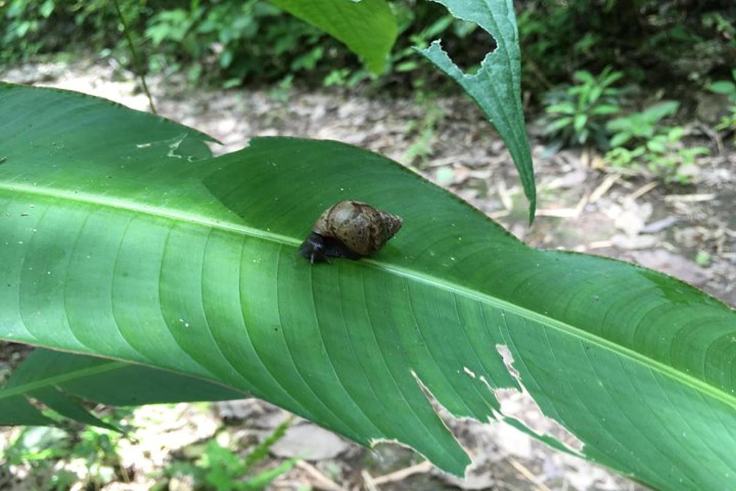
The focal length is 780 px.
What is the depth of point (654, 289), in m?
0.329
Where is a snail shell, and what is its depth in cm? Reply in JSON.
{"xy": [349, 232], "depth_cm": 32.1}
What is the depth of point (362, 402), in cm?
30.0
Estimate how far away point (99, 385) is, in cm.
39.4
